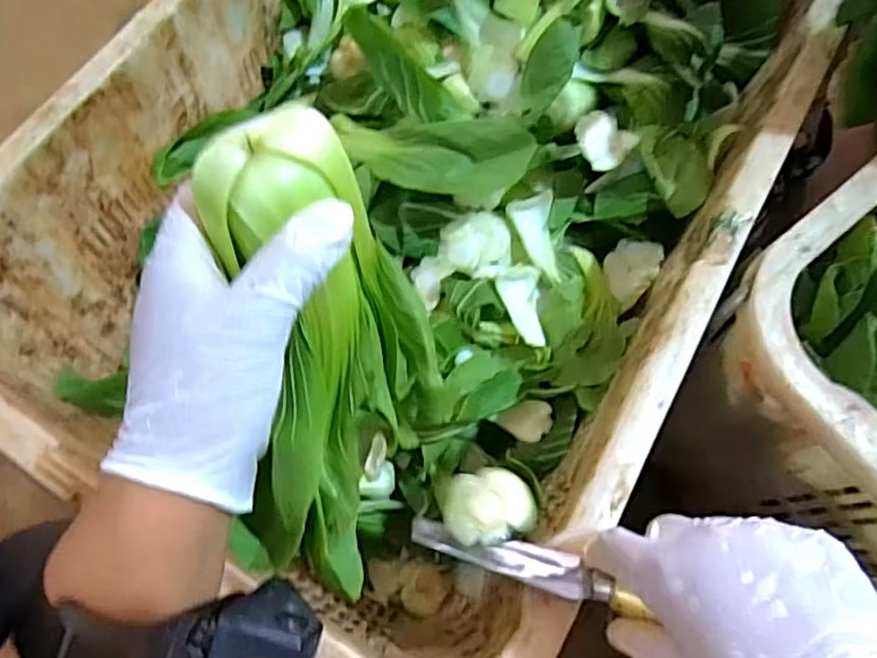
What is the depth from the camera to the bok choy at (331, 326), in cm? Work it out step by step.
Edges: (270, 109), (356, 601)
Real span across the view ≈ 19.7 cm
Span in the image = sqrt((356 - 270)^2 + (601 - 109)^2) = 499 px
Focal length ≈ 650 px
Distance = focal length * real span / span in the image = 650 * 19.7 / 499 = 25.7 cm
